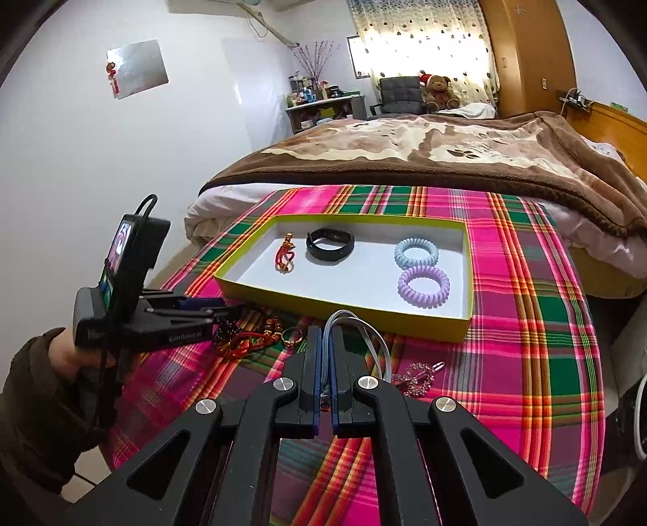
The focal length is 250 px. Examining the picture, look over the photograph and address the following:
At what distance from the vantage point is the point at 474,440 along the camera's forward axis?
49mm

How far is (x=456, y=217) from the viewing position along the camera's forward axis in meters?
0.33

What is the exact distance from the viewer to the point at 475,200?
0.35 metres

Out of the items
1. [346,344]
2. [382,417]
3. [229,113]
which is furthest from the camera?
[229,113]

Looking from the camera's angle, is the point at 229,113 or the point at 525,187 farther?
the point at 229,113

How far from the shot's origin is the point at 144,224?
14.2 cm

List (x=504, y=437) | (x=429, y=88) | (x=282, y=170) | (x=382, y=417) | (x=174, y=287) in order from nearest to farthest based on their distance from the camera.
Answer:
(x=382, y=417)
(x=504, y=437)
(x=174, y=287)
(x=282, y=170)
(x=429, y=88)

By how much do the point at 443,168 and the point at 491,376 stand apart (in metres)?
0.51

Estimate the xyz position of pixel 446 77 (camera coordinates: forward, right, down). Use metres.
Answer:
(1.643, 1.225, -1.907)

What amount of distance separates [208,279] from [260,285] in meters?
0.10

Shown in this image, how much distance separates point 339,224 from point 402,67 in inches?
103.18

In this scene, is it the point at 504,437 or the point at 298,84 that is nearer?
the point at 504,437

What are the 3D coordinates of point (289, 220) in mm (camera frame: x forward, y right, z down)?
(373, -49, -78)

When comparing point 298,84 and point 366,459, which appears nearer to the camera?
point 366,459

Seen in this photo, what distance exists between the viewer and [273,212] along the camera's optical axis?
0.47 m

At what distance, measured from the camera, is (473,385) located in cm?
15.3

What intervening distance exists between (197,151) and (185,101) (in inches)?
15.44

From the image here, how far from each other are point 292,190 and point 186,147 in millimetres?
1334

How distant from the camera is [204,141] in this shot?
4.757 ft

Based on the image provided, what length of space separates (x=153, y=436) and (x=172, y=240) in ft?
4.93

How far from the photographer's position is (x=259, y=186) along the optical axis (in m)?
0.71

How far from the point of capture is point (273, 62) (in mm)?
1847

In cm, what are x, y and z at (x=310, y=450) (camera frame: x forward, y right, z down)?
(14.6, -0.8, 12.9)
